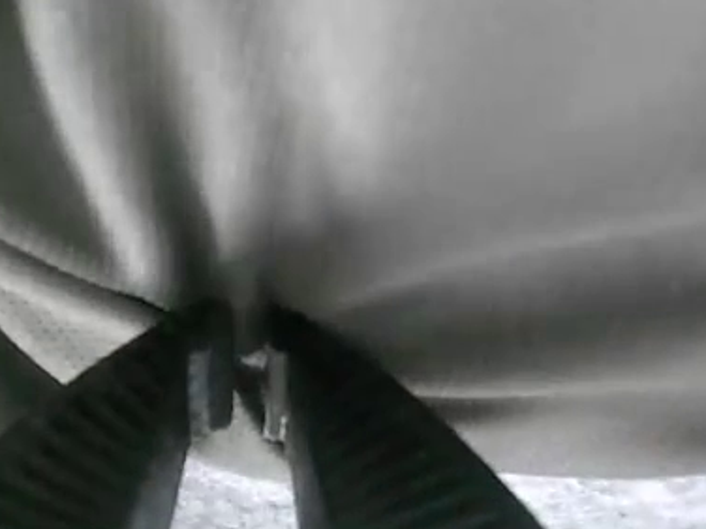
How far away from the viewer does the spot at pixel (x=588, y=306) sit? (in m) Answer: 0.101 m
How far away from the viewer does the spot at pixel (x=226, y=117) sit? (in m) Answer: 0.092 m
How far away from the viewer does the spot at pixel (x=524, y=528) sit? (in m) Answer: 0.090 m
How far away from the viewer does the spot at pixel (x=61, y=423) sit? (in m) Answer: 0.100 m
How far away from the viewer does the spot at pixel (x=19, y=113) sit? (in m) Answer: 0.097 m
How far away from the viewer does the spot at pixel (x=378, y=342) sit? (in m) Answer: 0.114 m
